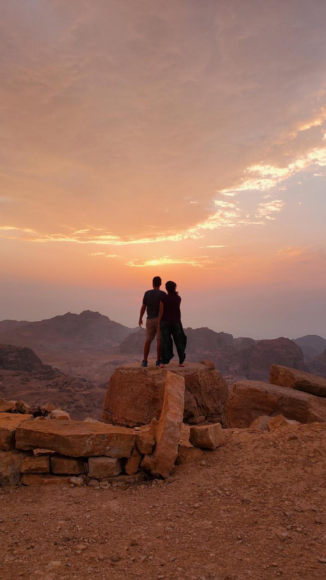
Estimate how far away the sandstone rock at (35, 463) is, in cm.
387.1
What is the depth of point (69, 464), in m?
3.89
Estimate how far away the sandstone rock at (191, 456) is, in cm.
418.4
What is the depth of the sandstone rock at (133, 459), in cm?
397.5
